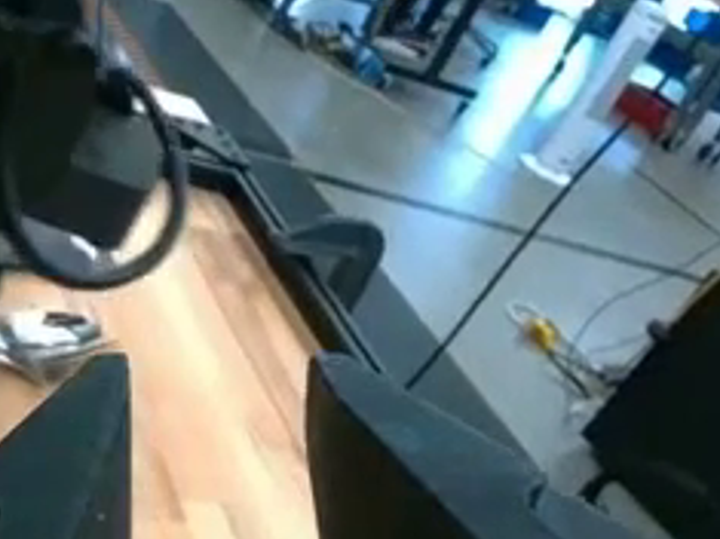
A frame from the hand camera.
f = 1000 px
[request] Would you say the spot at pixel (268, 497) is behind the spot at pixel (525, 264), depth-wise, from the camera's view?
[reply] no
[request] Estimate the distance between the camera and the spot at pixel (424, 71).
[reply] 513 cm
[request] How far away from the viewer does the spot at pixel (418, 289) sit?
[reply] 318 cm
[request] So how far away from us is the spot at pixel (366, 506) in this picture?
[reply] 9 cm
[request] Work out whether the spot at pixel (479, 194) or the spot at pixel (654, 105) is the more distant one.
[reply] the spot at pixel (654, 105)
